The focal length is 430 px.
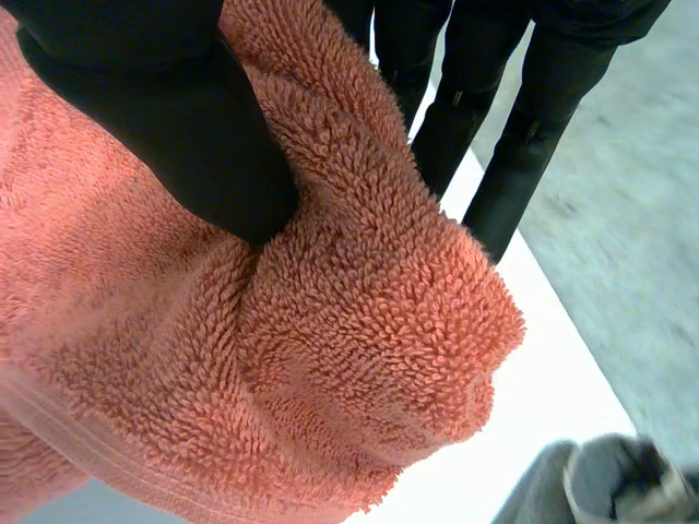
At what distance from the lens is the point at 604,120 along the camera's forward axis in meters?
0.555

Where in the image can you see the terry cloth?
(328,326)

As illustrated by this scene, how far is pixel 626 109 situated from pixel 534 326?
301mm

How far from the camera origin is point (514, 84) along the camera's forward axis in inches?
24.63

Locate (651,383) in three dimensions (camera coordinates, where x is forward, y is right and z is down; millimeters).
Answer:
(550, 395, 162)

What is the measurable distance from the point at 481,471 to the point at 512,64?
554 millimetres

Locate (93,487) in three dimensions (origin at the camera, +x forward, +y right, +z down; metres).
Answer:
(0.174, -0.103, 0.093)

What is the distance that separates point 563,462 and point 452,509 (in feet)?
0.377

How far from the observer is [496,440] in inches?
13.99

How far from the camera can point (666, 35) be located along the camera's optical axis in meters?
0.505

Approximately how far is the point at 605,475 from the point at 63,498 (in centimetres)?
34.8

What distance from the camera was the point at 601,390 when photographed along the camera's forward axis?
21.79 inches

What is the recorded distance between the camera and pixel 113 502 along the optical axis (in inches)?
6.90

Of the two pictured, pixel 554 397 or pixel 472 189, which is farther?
pixel 472 189

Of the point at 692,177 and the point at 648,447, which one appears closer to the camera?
the point at 648,447

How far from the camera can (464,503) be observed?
0.298 m

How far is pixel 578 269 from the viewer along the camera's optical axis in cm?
59.5

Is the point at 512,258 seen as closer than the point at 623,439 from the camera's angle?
No
